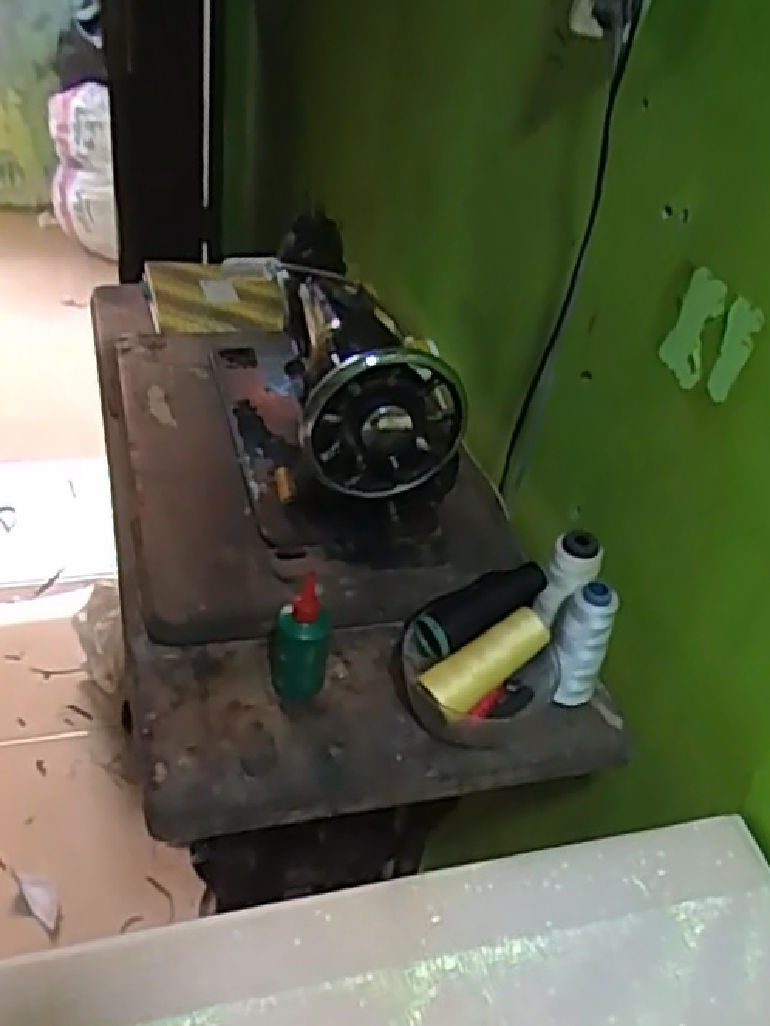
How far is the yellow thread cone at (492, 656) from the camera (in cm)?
73.8
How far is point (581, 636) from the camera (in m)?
0.738
